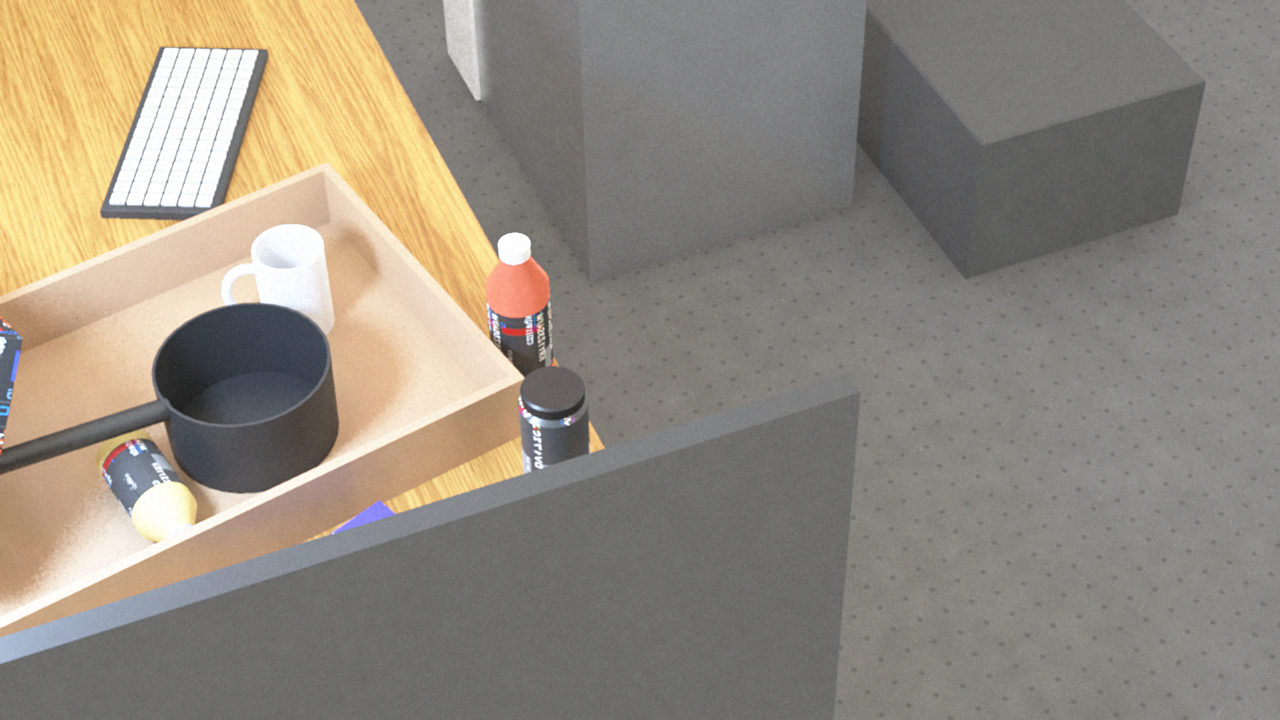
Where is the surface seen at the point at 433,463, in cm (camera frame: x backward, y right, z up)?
(-205.5, -19.8, -9.9)

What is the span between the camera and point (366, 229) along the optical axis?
88.36 inches

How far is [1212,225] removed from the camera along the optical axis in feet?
11.24

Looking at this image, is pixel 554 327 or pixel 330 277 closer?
pixel 330 277

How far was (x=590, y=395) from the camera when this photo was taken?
3172 mm

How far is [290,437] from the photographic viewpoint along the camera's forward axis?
2.02 metres

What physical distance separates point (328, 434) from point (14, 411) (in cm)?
32.8

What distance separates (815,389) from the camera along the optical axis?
1.44 meters

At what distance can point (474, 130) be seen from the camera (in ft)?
11.89

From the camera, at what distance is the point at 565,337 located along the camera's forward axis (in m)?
3.26

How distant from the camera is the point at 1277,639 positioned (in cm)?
283.2

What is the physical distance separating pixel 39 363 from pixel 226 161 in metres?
0.34

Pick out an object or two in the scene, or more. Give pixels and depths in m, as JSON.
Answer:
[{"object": "mug", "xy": [289, 273], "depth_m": 2.129}]

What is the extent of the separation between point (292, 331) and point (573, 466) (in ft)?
2.59

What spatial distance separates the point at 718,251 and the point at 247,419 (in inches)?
54.97

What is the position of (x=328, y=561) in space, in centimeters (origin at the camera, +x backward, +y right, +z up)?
(-133.8, -19.4, -12.6)

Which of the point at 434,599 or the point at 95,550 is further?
the point at 95,550

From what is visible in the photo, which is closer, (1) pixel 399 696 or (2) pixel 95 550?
(1) pixel 399 696
